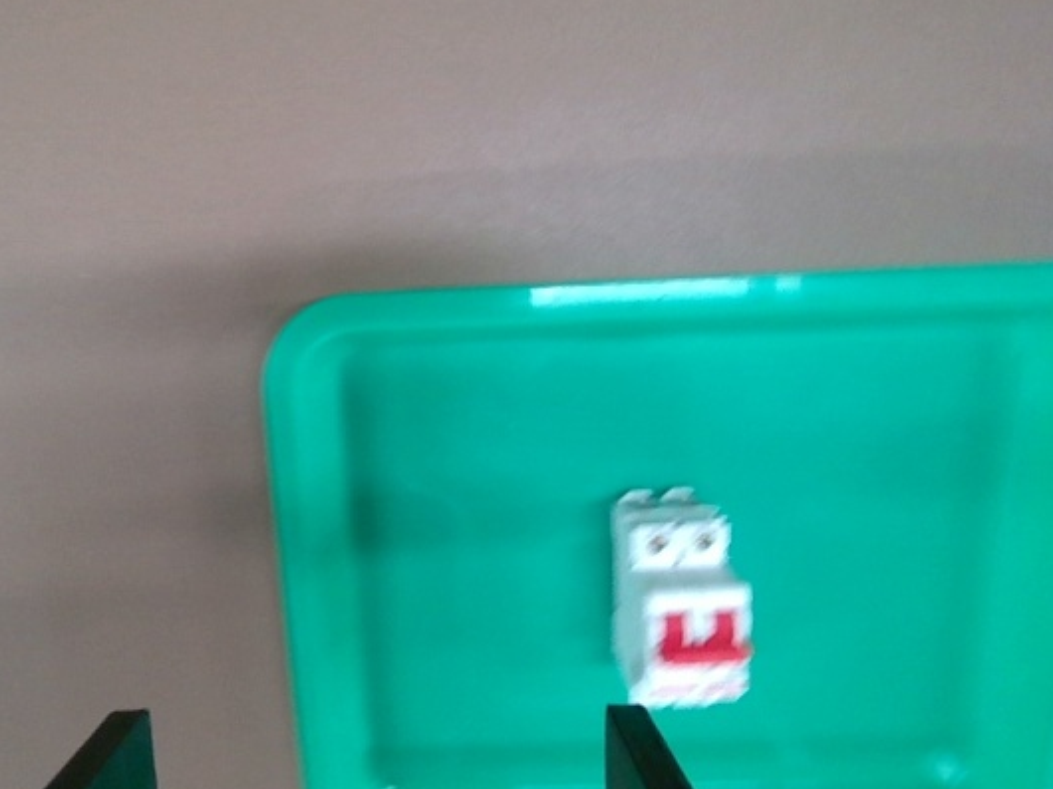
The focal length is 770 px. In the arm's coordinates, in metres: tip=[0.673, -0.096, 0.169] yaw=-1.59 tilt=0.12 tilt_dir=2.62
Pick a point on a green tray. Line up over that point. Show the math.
Green tray: pixel (865, 416)
Going straight down, the gripper lands at: (424, 491)
Error right in the image ≈ 0.182 m
Error up in the image ≈ 0.033 m
Image right, in the arm's axes = (cos(yaw), sin(yaw)) = (cos(-1.59), sin(-1.59)) = (-0.019, -1.000)
Image up, in the arm's axes = (-sin(yaw), cos(yaw)) = (1.000, -0.019)
Move = error right × image right + error up × image up = 0.182 × (-0.019, -1.000) + 0.033 × (1.000, -0.019) = (0.030, -0.183) m
Target = tip + move = (0.673, -0.096) + (0.030, -0.183) = (0.703, -0.279) m
Distance to move = √(0.030² + (-0.183)²) = 0.185 m
Lined up to begin with (within 0.02 m)? 0.185 ≥ 0.02, so no
